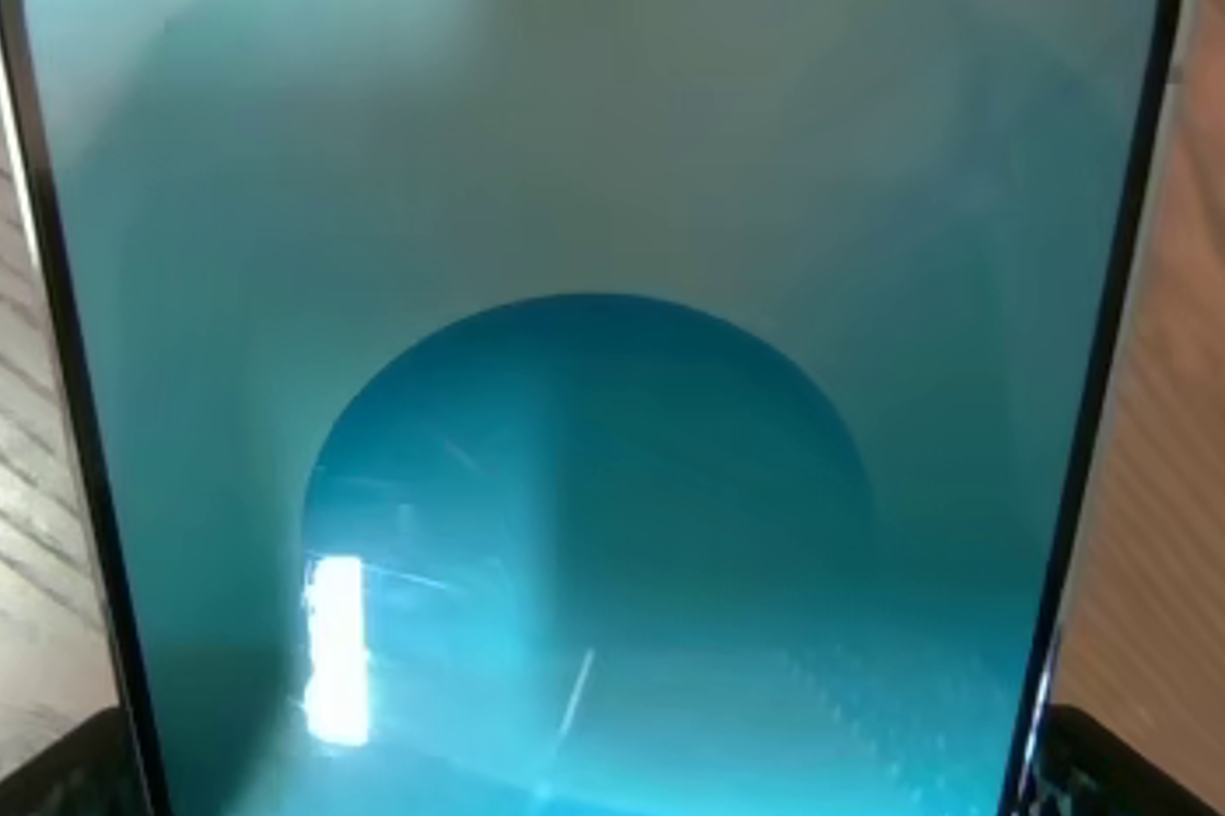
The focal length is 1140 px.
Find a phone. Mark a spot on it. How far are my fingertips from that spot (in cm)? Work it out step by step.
Where the fingertips would meet: at (553, 782), depth ~ 9.5 cm
Phone: at (593, 162), depth ~ 6.8 cm
Forward = object depth - fingertip depth = 6.8 - 9.5 = -2.7 cm
Right of the fingertips ~ 0.3 cm
Down from the fingertips ~ -4.7 cm
Distance = sqrt(forward**2 + right**2 + down**2) = sqrt((-2.7)**2 + 0.3**2 + (-4.7)**2) = 5.4 cm
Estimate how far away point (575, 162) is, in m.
0.068
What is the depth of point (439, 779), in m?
0.088
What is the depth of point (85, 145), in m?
0.068
